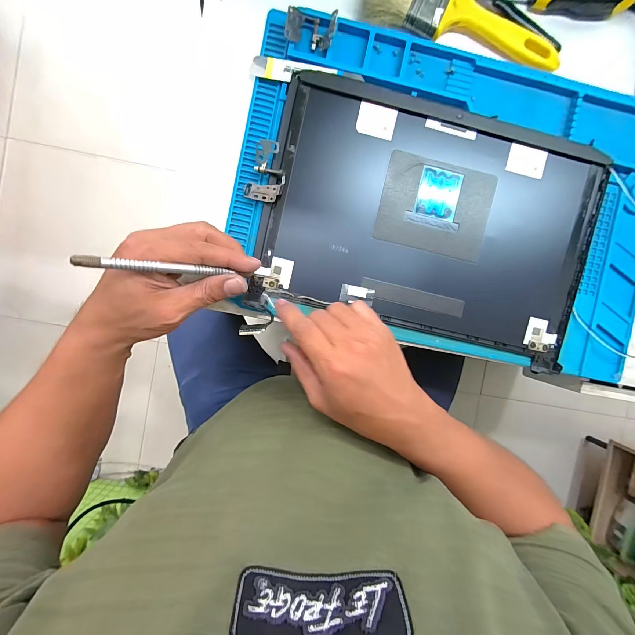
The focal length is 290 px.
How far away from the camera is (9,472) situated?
0.848 feet

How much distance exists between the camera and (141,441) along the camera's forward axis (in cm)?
106.7

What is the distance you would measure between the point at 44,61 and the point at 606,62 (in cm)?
165.3

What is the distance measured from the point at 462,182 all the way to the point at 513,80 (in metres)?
0.131

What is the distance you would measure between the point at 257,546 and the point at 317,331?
0.151 meters

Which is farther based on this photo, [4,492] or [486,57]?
[486,57]

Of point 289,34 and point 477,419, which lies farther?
point 477,419

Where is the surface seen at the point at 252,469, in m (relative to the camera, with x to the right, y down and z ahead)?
(-0.054, 0.125, 0.238)

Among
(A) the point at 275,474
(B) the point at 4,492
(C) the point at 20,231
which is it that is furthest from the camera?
(C) the point at 20,231

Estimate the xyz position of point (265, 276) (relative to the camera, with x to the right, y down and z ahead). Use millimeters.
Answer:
(-57, -44, 314)

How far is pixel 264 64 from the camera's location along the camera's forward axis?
30.4 centimetres

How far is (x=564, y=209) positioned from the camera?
32.8 cm

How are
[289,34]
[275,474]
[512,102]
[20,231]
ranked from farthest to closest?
[20,231] → [512,102] → [289,34] → [275,474]

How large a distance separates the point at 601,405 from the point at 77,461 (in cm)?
169.9

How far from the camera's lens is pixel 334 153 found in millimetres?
309

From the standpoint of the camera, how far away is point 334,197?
0.310 m

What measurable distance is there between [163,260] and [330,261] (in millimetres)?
163

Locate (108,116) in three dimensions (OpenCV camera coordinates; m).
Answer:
(-0.917, -0.880, 1.267)

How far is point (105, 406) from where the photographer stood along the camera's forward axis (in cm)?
28.8

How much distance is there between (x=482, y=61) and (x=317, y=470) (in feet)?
1.482

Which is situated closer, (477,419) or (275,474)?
(275,474)

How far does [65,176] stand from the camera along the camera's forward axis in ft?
3.444

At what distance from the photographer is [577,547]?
0.268 meters
